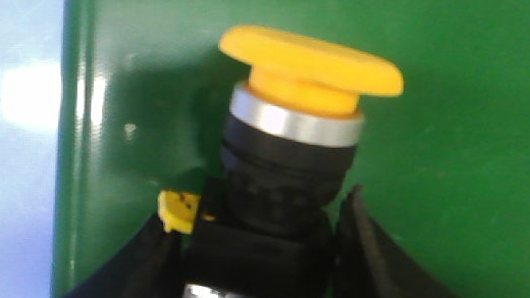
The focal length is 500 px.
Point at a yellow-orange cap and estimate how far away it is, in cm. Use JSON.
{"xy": [304, 73], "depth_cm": 10.0}
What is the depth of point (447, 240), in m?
0.156
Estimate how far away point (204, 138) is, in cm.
14.3
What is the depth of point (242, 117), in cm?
10.6
